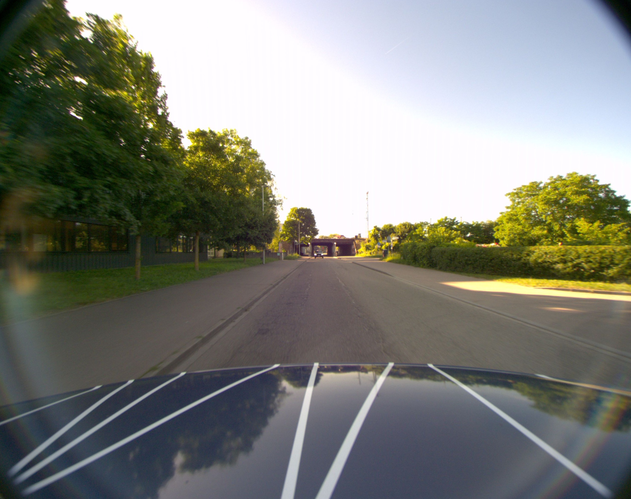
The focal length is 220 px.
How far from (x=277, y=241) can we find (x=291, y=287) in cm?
4251

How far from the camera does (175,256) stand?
1971cm

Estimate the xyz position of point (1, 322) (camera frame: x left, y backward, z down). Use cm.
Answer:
(631, -444, 142)

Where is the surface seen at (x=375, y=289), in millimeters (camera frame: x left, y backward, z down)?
(-2624, -9834, 1670)

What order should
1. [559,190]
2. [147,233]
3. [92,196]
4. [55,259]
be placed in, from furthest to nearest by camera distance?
[559,190] > [55,259] > [147,233] > [92,196]

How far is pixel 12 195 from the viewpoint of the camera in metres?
3.40

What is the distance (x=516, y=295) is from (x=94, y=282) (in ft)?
54.0

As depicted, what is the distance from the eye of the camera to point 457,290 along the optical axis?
958 centimetres

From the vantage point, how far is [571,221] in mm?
33366

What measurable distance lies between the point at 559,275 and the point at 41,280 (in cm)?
2261

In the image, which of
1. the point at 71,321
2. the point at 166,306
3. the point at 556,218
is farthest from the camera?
the point at 556,218

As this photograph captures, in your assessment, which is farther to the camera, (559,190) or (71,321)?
(559,190)

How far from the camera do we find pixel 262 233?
1997 centimetres

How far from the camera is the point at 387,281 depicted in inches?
491

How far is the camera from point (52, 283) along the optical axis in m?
8.18

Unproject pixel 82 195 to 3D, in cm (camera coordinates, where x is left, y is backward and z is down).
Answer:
(473, -448, -114)

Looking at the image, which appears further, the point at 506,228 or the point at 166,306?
the point at 506,228

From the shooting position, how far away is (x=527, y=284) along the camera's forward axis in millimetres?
10203

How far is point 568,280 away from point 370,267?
13314 mm

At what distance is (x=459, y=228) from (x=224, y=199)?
77.4 meters

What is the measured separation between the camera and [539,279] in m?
11.3

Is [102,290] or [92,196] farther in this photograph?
[102,290]

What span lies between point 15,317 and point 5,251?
7384 millimetres
